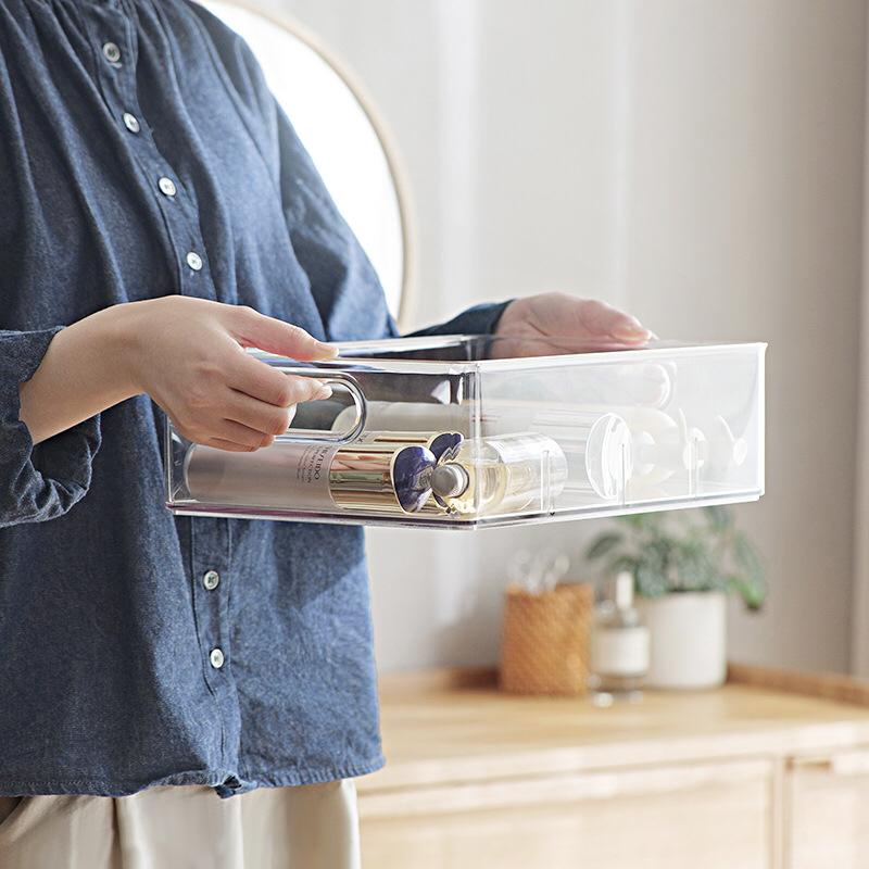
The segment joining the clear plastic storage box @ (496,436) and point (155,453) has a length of 23 centimeters.
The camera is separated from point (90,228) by 140 centimeters.
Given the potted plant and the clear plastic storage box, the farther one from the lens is the potted plant.
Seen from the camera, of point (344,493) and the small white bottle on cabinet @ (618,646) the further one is the small white bottle on cabinet @ (618,646).
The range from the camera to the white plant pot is 229 centimeters.
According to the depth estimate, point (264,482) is 137 centimeters from the camera.
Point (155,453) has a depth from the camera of 141 centimeters.
